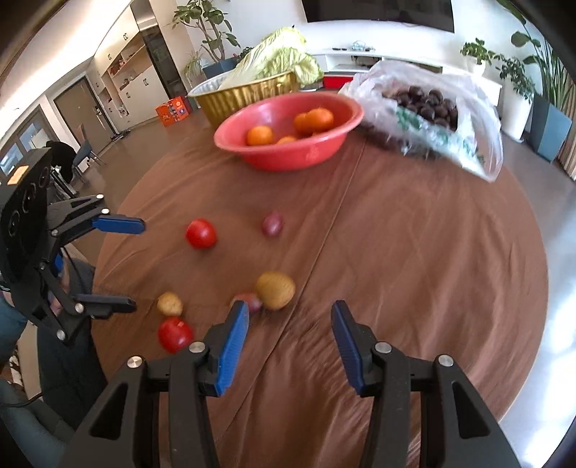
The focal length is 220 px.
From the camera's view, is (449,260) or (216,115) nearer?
(449,260)

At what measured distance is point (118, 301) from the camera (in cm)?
12.6

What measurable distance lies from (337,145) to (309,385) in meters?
0.241

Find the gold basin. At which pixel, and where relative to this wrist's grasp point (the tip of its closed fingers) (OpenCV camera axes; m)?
[245, 97], offset (-0.075, -0.298, 0.179)

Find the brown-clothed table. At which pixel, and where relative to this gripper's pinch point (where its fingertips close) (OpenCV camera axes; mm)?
[414,252], offset (107, -34, 38)

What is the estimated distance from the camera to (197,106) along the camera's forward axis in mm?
2342

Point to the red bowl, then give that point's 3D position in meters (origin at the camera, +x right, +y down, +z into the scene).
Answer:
[288, 151], at (0.000, -0.099, 0.208)

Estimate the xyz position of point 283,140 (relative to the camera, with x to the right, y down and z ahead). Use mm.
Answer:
(-7, -134, 248)

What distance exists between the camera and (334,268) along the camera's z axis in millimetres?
176

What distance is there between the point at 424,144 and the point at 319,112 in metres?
0.134

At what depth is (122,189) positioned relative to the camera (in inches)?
63.66

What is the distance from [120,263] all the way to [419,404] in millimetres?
359

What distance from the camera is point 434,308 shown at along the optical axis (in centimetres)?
13.7

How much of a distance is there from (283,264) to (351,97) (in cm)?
25.5

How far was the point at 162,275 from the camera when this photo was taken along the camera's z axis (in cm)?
21.0

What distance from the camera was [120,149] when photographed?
267.0cm

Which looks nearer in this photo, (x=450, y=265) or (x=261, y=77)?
(x=450, y=265)

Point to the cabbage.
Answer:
[277,58]

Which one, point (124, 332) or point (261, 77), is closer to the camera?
point (124, 332)

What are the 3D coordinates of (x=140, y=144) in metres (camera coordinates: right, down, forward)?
(-2.048, -1.462, 2.289)

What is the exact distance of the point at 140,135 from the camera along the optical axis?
2.624 metres
